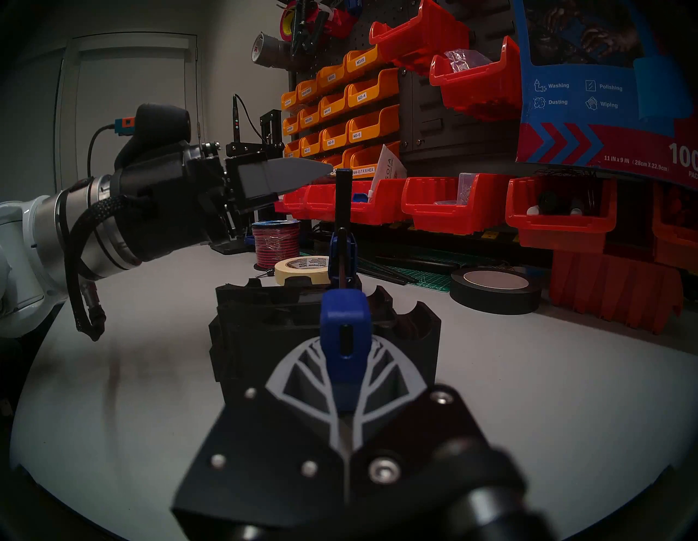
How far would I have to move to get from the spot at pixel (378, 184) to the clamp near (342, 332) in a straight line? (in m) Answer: about 0.341 metres
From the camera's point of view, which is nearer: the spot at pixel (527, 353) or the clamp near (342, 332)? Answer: the clamp near (342, 332)
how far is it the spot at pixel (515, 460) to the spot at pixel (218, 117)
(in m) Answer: about 2.219 metres
